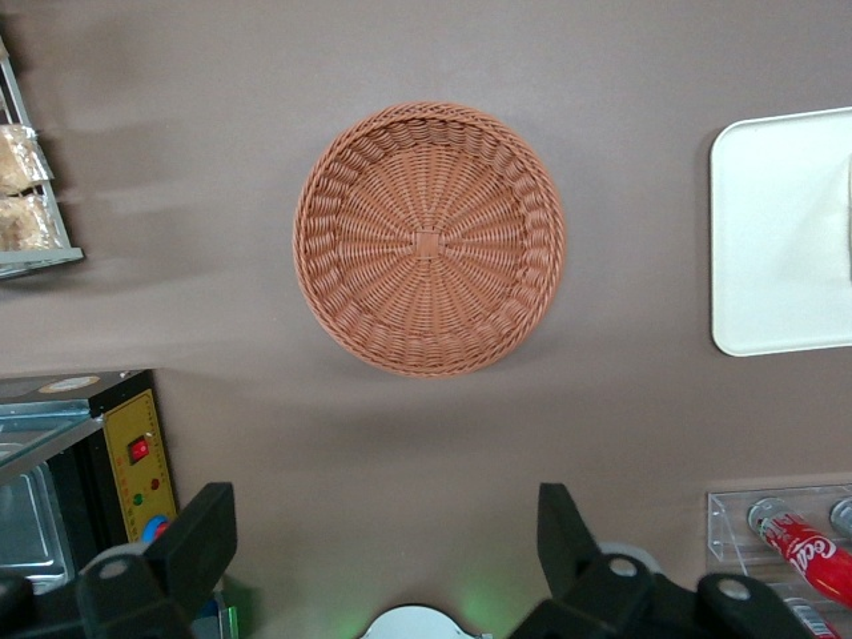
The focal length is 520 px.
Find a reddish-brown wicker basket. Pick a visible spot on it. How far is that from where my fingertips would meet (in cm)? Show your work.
Where the fingertips would meet: pixel (391, 491), depth ≈ 16.3 cm
Reddish-brown wicker basket: pixel (430, 233), depth ≈ 59.4 cm
Forward = object depth - fingertip depth = 59.4 - 16.3 = 43.1 cm
Right of the fingertips ≈ 1.3 cm
Down from the fingertips ≈ -15.9 cm
Total distance = √(forward² + right² + down²) = √(43.1² + 1.3² + (-15.9)²) = 46.0 cm
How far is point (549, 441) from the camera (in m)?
0.651
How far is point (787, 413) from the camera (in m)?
0.627
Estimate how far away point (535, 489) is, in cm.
66.4
